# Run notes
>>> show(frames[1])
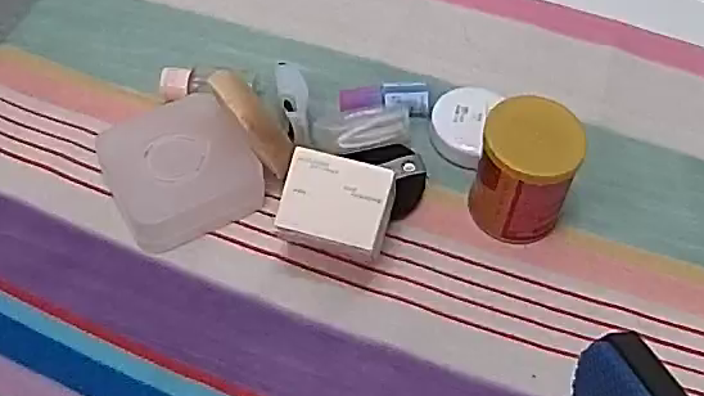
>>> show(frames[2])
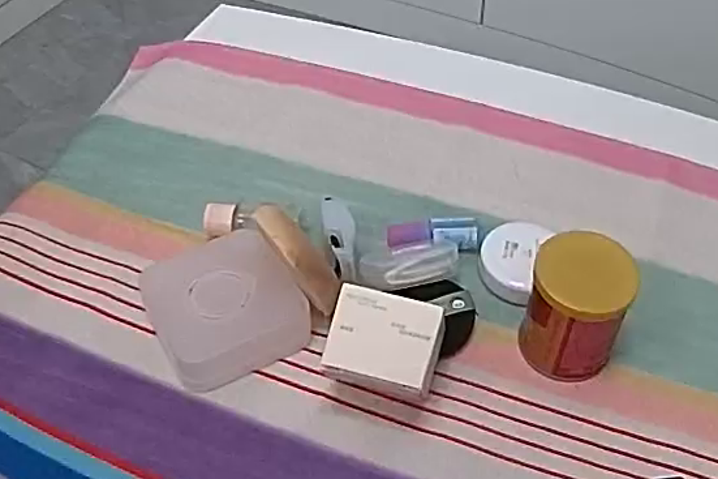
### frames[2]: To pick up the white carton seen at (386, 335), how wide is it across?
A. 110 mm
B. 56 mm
B

